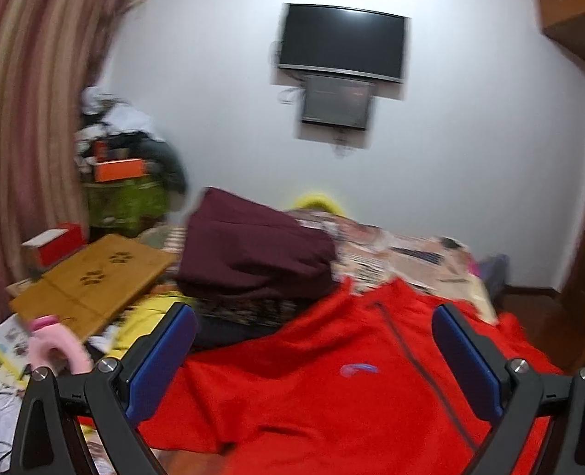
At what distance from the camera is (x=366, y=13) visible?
1.119m

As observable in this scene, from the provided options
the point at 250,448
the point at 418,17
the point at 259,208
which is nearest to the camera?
the point at 250,448

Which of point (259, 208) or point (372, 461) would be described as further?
point (259, 208)

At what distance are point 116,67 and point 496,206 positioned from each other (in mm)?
2731

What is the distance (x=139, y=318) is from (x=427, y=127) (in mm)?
1571

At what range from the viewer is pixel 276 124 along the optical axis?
148.9 cm

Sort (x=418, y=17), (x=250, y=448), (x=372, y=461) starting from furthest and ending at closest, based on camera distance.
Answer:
(x=418, y=17)
(x=250, y=448)
(x=372, y=461)

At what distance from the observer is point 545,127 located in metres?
1.179

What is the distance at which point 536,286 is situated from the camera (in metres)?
1.577

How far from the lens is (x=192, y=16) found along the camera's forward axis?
50.69 inches

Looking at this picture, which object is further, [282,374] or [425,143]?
[425,143]

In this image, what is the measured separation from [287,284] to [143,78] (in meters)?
1.806

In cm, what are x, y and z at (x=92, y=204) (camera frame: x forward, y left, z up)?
(129.4, 112.9, 16.8)

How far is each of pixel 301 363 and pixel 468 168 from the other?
1.528 meters

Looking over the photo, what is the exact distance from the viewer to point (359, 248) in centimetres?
86.6

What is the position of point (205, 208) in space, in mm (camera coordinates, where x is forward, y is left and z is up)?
(511, 162, 54)

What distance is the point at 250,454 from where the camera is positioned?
281 millimetres

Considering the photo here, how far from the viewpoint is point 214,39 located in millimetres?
1337

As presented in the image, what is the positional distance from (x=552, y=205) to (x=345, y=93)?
64.30 inches

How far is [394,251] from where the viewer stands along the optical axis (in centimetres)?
85.1

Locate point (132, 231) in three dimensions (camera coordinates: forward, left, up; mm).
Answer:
(1366, 871, 24)

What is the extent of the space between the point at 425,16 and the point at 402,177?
1.004m

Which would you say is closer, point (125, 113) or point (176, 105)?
point (125, 113)
